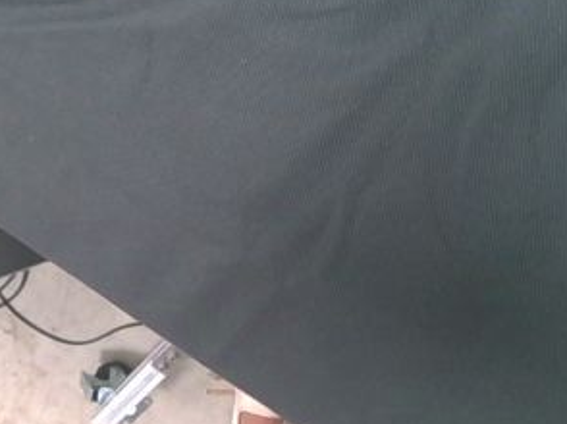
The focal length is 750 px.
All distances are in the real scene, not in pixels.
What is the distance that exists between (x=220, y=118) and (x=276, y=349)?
9.6cm

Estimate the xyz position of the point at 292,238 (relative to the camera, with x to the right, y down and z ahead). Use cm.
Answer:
(0.3, 1.0, 27.2)

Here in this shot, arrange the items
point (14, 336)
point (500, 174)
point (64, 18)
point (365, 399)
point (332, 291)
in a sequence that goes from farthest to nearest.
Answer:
1. point (14, 336)
2. point (365, 399)
3. point (332, 291)
4. point (500, 174)
5. point (64, 18)

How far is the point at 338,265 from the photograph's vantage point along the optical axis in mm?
276

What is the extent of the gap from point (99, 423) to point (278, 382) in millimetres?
1203

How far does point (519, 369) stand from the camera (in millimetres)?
293

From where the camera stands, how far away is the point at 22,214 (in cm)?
27.0

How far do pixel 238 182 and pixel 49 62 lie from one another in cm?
7.5

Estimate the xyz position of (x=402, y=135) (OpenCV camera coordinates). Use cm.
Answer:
(3.8, -2.4, 25.5)

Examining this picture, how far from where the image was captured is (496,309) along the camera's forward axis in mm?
282

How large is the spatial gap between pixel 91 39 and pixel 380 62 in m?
0.092

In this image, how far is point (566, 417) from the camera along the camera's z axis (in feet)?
0.991

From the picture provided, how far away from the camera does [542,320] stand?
28.3 centimetres

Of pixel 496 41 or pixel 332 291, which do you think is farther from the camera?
pixel 332 291

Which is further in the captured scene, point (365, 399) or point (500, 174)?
point (365, 399)

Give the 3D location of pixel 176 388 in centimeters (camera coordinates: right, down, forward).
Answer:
(-21.9, 36.2, 149.3)

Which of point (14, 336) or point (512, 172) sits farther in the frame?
point (14, 336)

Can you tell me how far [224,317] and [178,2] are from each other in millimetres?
117

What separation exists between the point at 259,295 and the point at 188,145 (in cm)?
6.4

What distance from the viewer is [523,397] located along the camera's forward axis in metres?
0.299

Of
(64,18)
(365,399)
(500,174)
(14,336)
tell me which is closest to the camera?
(64,18)

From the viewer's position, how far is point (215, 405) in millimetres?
1511

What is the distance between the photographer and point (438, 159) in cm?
25.7
